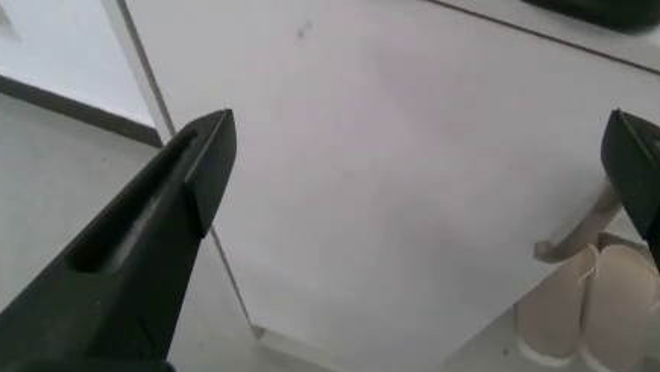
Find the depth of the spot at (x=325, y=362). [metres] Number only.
0.782
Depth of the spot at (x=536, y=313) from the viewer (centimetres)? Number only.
50.8
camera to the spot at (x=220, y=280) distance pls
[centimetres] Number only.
86.8
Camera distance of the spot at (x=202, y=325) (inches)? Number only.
32.9
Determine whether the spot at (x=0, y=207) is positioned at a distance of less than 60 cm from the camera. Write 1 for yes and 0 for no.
0
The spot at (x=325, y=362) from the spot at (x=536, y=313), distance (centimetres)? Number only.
37.7
